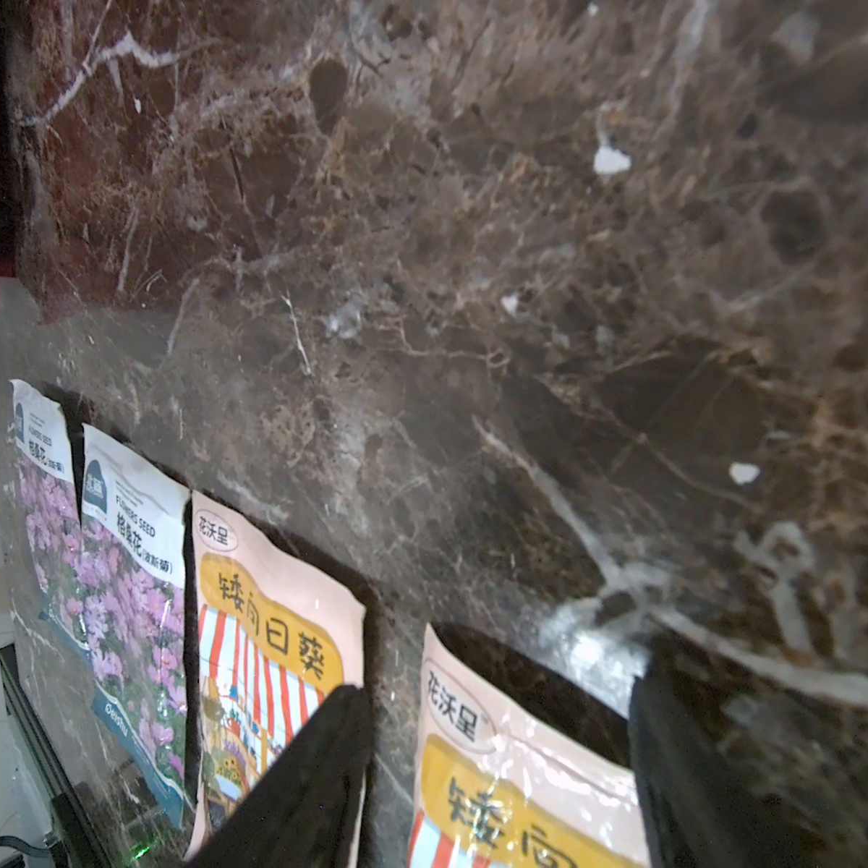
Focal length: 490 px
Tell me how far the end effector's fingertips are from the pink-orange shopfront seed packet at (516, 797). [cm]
3.4 cm
